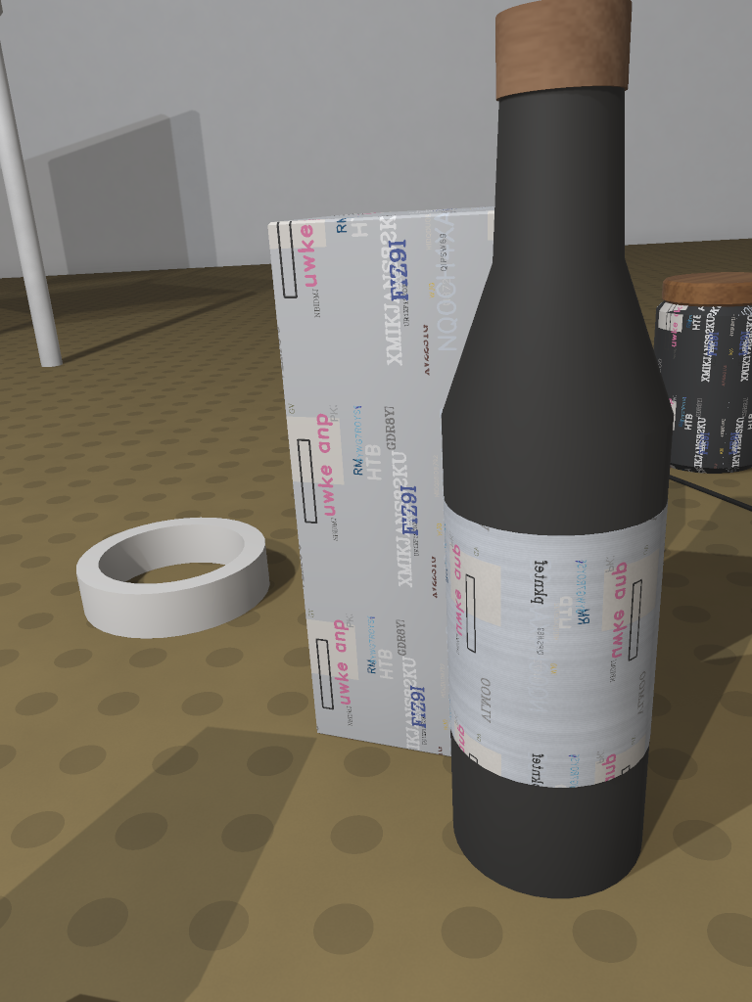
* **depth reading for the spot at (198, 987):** 0.216 m
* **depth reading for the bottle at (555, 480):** 0.191 m
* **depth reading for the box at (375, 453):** 0.264 m
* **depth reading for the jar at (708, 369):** 0.539 m
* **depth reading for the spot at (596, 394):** 0.188 m
